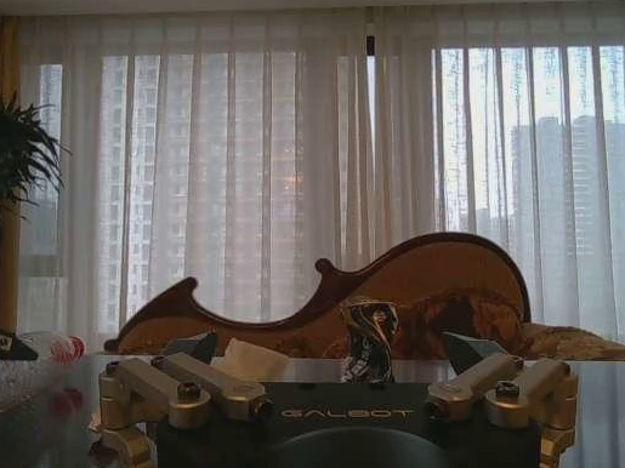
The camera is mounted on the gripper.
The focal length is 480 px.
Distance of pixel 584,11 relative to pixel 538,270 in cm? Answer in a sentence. It comes to 147 centimetres.
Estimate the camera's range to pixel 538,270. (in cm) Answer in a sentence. Its depth is about 248 centimetres.
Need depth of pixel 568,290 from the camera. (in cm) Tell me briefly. About 245 centimetres from the camera.
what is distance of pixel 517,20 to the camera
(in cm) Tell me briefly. Close to 263 centimetres.
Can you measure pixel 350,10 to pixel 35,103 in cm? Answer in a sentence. They're about 186 centimetres apart.
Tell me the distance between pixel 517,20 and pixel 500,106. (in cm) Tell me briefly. Straight line: 51 centimetres.
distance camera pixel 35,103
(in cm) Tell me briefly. Looks like 266 centimetres.
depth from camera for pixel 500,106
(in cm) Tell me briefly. 259 centimetres.
